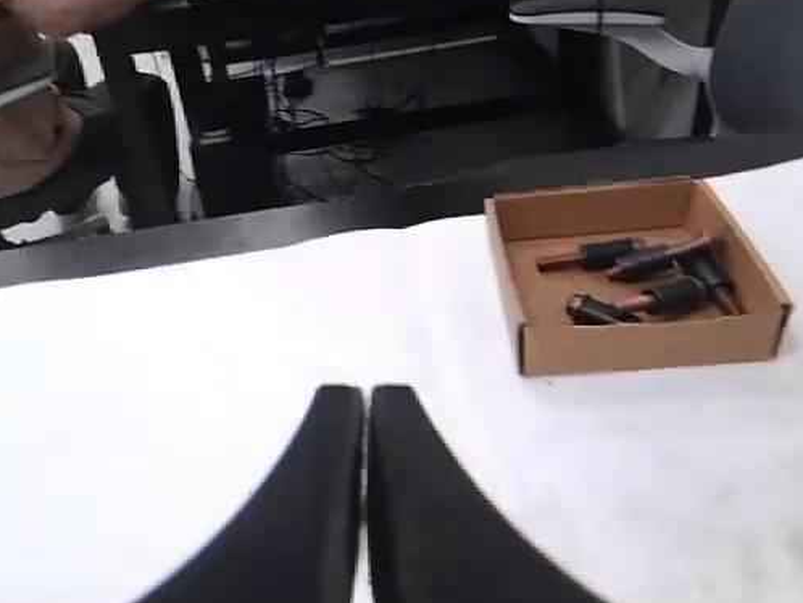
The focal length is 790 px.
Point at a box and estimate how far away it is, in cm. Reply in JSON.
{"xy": [645, 344], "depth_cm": 45.9}
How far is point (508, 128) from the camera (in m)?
2.264
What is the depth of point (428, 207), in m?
0.665
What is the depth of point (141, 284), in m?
0.612
